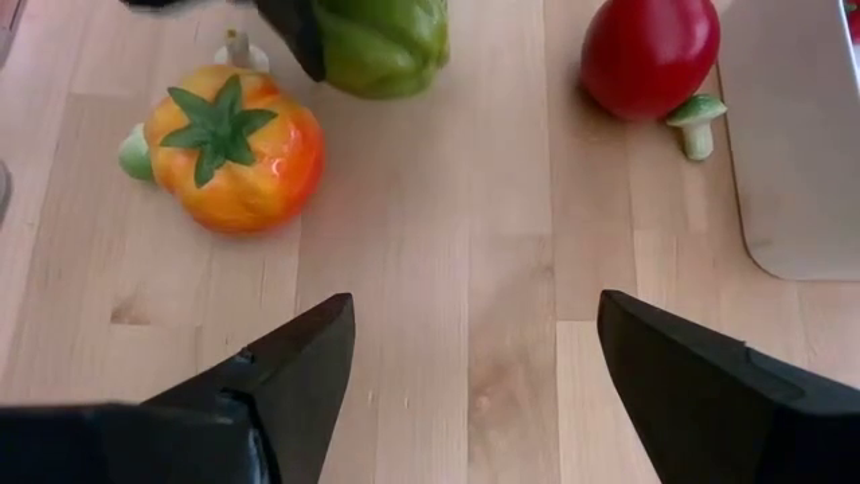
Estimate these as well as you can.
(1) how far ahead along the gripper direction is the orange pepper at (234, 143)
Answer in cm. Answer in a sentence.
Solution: Depth-wise, along the approach, the orange pepper at (234, 143) lies in front of the fingers by 9.4 cm.
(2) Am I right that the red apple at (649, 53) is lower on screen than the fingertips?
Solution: No.
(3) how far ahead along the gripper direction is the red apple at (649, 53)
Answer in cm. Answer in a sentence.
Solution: Depth-wise, along the approach, the red apple at (649, 53) lies in front of the fingers by 14.5 cm.
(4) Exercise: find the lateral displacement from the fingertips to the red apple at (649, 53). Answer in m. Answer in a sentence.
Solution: Compared with the fingertips, the red apple at (649, 53) sits off to the side by 0.100 m to the right.
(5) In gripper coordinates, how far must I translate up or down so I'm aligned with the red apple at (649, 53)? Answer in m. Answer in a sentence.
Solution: The gripper's vertical error to the red apple at (649, 53), expressed in its own frame, is 0.068 m up.
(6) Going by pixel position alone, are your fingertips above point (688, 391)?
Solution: Yes.
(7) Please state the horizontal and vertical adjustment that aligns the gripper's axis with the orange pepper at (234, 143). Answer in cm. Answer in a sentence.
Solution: To line the gripper up with the orange pepper at (234, 143) in its own frame, it should move 9.4 cm to the left and 3.0 cm up.
